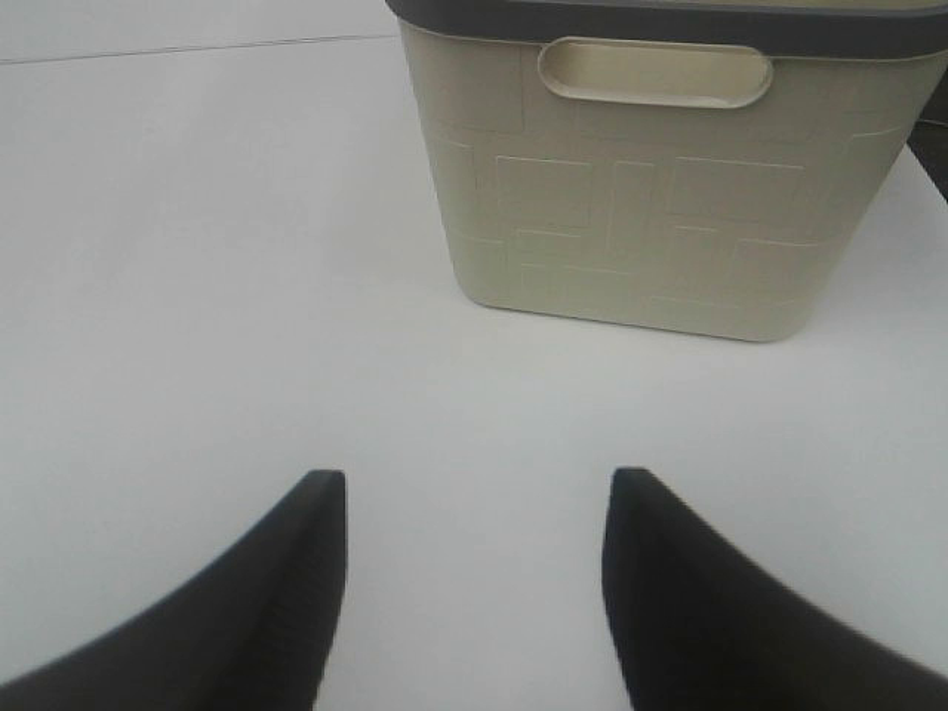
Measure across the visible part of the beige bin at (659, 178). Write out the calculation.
Actual span ≈ 21.5 cm
Edge pixels: (431, 171), (889, 171)
Apparent span = 889 - 431 = 458 px
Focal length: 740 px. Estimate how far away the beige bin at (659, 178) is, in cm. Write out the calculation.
Distance = focal length × actual span / apparent span = 740 × 21.5 / 458 = 34.7 cm
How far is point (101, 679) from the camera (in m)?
0.064
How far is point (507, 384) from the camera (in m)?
0.440
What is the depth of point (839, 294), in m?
0.469
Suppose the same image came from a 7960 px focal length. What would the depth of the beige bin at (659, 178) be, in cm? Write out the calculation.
Distance = focal length × actual span / apparent span = 7960 × 21.5 / 458 = 373.7 cm
